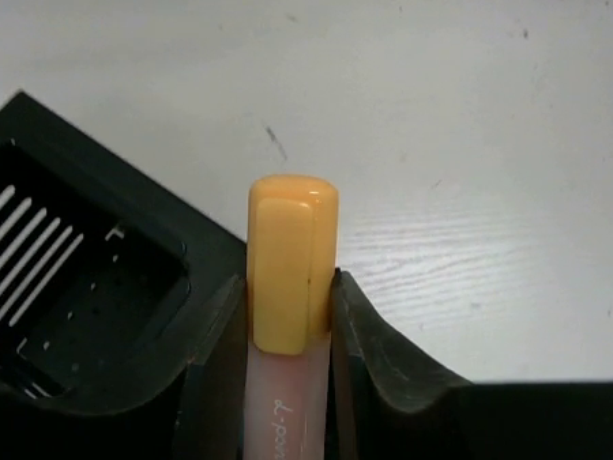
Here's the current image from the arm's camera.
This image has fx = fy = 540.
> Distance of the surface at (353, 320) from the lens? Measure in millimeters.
The depth is 106 mm.
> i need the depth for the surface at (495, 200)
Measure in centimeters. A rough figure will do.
It's 31 cm away.
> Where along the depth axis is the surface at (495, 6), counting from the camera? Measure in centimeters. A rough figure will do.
Roughly 34 cm.
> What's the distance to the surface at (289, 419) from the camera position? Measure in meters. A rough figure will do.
Its depth is about 0.14 m.
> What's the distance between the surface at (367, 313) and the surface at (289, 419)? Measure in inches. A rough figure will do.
~2 in
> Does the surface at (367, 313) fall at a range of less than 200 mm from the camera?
yes
